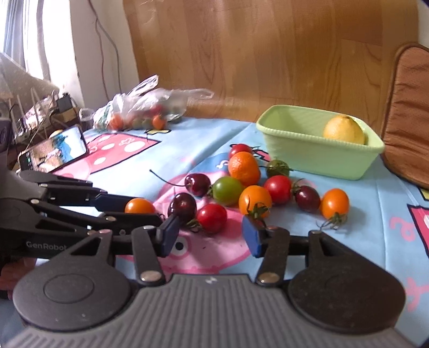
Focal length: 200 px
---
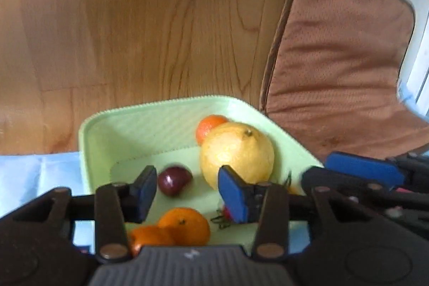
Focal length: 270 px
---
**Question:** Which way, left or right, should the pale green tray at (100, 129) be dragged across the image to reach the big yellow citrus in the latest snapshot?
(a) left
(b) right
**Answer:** (b)

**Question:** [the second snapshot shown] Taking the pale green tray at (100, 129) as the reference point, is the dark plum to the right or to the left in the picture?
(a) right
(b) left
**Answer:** (a)

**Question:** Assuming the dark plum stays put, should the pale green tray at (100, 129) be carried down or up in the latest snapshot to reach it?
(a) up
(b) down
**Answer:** (b)

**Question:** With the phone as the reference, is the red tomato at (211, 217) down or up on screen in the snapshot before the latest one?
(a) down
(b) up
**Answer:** (a)

